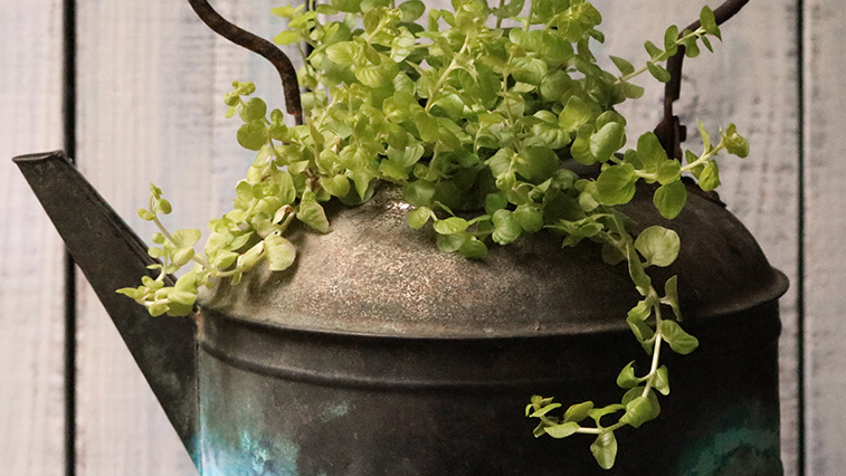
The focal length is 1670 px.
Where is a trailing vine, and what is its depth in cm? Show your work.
Location: (459, 125)
Endpoints: (235, 85), (684, 203)
Size in pixels = sqrt((684 - 235)^2 + (203 - 85)^2) = 464 px
Actual size ≈ 16.6 cm
Depth = focal length * actual size / size in pixels = 1670 * 16.6 / 464 = 59.7 cm
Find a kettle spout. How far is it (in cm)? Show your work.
Location: (116, 273)
Endpoints: (44, 153), (195, 458)
Size in pixels = sqrt((195 - 44)^2 + (458 - 153)^2) = 340 px
Actual size ≈ 13.4 cm
Depth = focal length * actual size / size in pixels = 1670 * 13.4 / 340 = 65.8 cm
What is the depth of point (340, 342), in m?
0.569
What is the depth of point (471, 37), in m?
0.581
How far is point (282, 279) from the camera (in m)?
0.591
